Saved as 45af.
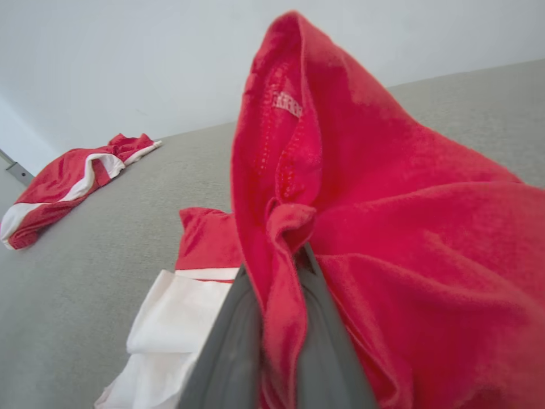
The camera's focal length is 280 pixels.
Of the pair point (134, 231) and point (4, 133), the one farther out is point (4, 133).
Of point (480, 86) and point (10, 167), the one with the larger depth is point (10, 167).
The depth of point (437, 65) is 46.8 cm.
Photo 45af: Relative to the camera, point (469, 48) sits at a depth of 43.6 cm.
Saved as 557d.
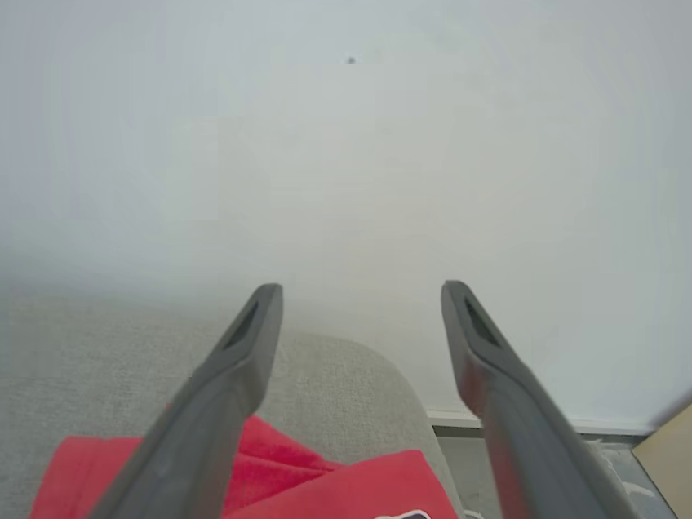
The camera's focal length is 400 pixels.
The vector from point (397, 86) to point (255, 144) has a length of 13.6 cm.
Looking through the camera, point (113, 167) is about 37.0 cm away.
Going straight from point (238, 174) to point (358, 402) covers 23.4 cm.
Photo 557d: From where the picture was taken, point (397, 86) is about 36.1 cm away.
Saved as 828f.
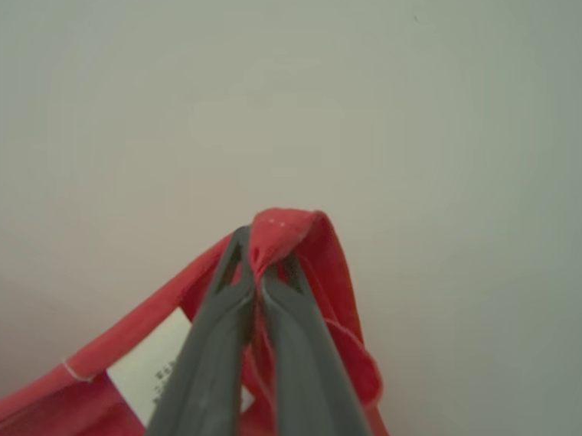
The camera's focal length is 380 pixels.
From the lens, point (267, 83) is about 20.8 cm away.
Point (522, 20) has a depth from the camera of 18.5 cm.
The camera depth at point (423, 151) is 20.6 cm.
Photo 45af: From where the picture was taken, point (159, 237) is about 29.5 cm away.
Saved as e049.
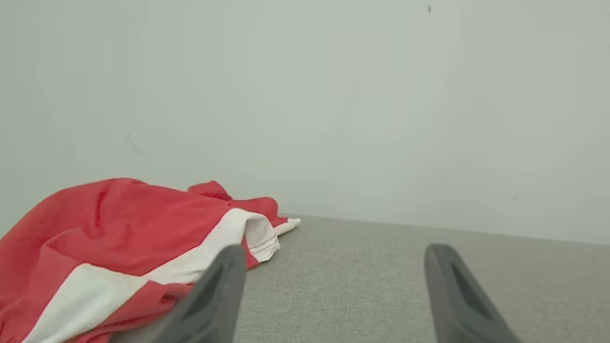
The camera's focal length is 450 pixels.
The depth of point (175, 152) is 69.7 cm.
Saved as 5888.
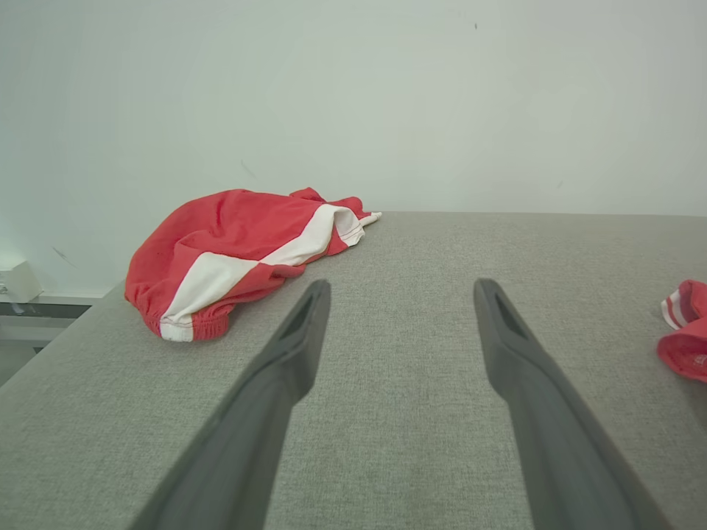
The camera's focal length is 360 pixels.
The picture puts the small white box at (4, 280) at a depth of 86.7 cm.
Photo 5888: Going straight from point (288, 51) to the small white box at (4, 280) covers 82.1 cm.
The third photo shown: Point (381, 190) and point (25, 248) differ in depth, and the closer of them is point (381, 190).
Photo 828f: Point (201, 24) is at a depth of 20.6 cm.
